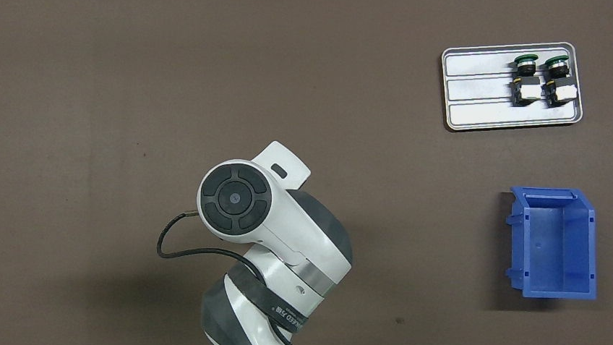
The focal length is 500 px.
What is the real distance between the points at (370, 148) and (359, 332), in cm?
31.5
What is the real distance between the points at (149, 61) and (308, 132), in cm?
30.8
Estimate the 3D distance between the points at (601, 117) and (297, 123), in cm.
53.8
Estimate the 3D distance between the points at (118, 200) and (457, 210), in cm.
58.2
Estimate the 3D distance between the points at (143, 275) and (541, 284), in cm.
67.7
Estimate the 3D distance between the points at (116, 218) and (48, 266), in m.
0.14
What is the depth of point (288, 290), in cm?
49.2
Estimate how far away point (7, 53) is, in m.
0.88
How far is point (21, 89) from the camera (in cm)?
87.4
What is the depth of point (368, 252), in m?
0.85
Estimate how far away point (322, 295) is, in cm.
51.8
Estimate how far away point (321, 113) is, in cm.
87.2
